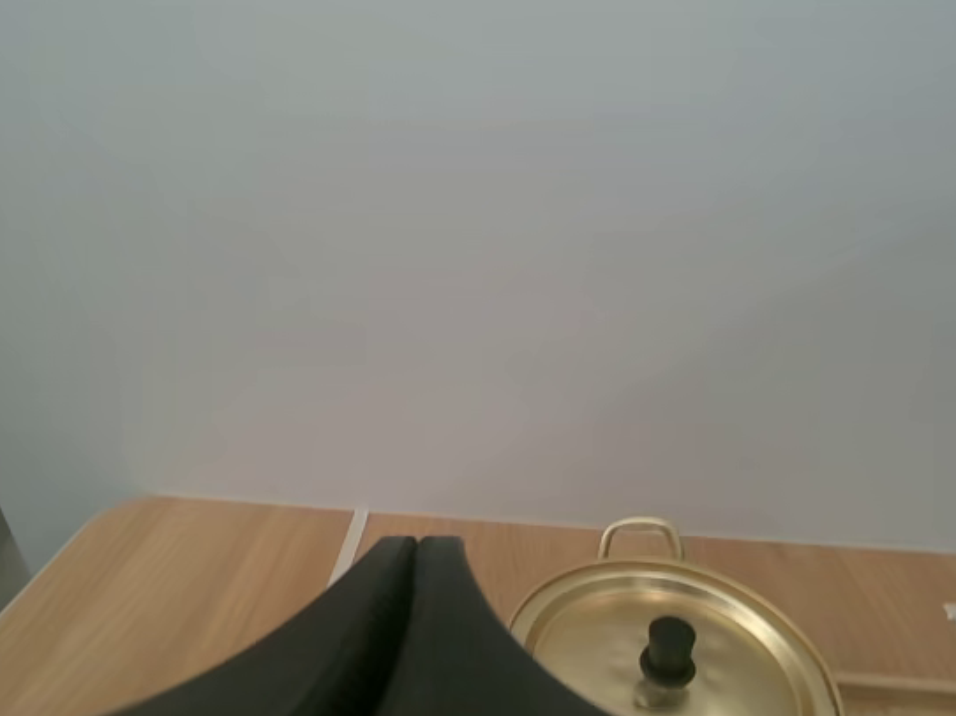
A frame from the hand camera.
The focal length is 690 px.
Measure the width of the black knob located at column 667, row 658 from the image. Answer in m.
0.023 m
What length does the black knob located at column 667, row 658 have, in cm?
3.3 cm
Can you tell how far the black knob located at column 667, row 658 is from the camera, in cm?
33.4 cm
